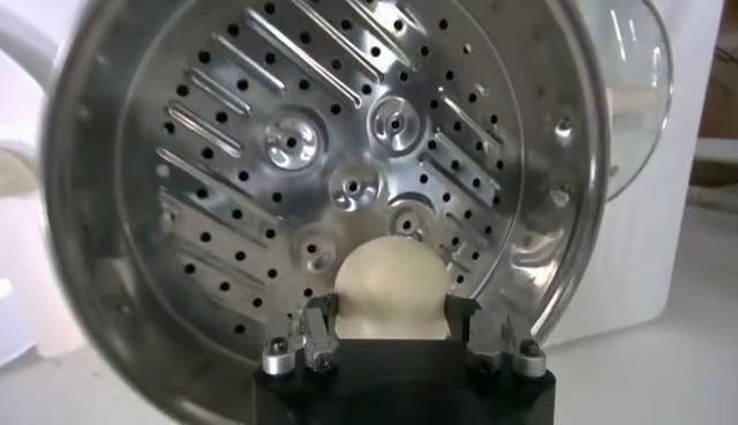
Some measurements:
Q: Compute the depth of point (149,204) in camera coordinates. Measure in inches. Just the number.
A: 8.6
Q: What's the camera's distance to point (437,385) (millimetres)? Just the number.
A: 136
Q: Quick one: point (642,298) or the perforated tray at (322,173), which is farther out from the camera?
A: point (642,298)
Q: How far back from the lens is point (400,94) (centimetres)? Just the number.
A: 25.7
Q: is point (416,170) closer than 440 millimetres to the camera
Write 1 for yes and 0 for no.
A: 1
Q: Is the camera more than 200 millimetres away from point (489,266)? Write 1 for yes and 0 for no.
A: 1
